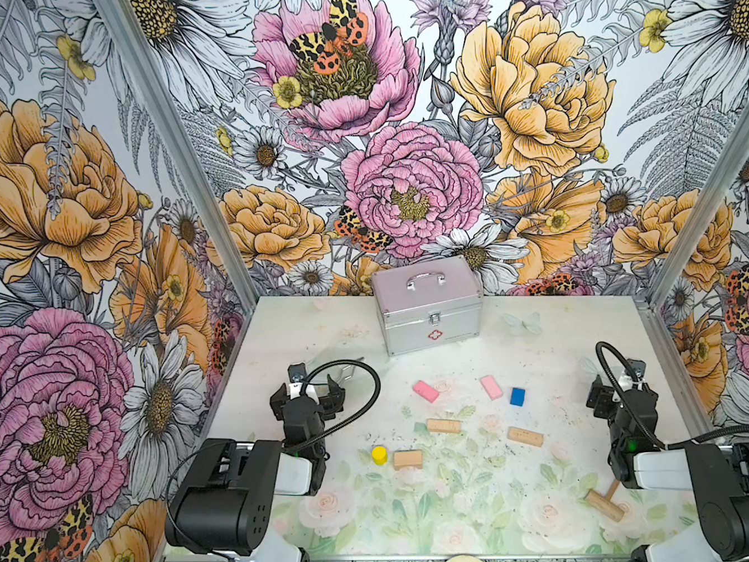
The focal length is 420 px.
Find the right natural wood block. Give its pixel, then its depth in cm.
(534, 438), 94.7 cm
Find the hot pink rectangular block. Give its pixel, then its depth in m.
(423, 389), 1.031 m
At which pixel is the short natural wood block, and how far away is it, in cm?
(411, 459), 90.2 cm
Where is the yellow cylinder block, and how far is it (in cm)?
(379, 455), 90.5 cm
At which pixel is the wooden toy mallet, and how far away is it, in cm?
(603, 504), 84.3 cm
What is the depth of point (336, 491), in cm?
87.8
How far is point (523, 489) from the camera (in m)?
0.886
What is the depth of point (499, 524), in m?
0.845
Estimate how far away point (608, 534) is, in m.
0.831
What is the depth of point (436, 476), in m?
0.900
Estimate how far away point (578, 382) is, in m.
1.064
